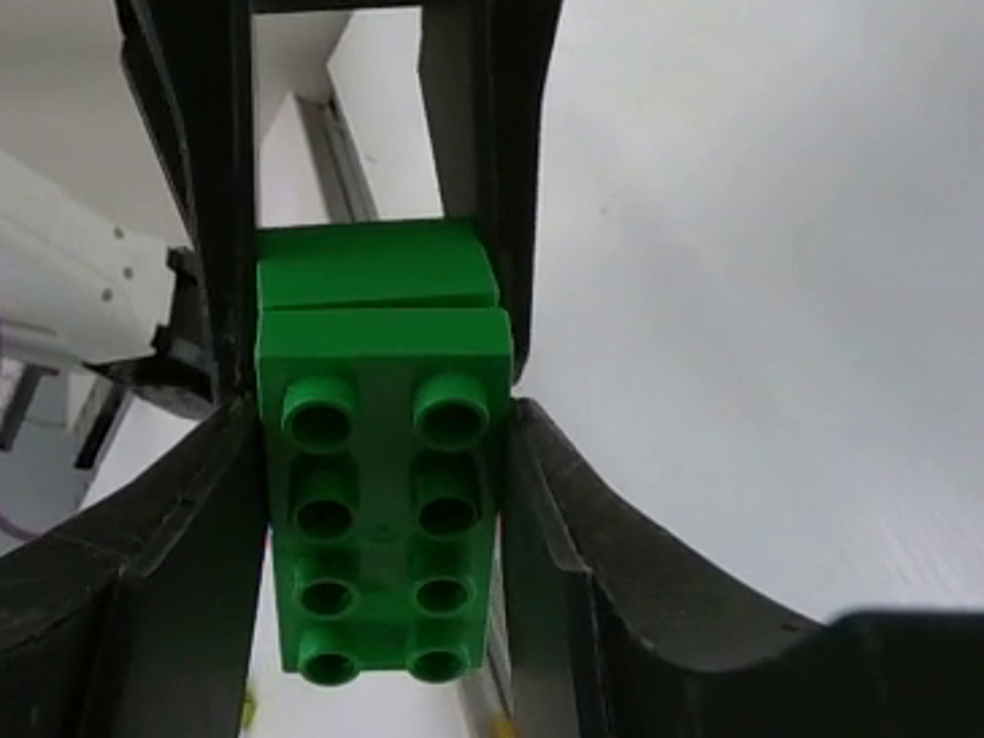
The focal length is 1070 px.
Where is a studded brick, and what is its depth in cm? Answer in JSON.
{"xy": [379, 506], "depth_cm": 14.2}
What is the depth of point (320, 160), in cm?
79.7
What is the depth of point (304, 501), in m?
0.14
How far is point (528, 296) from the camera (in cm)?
16.0
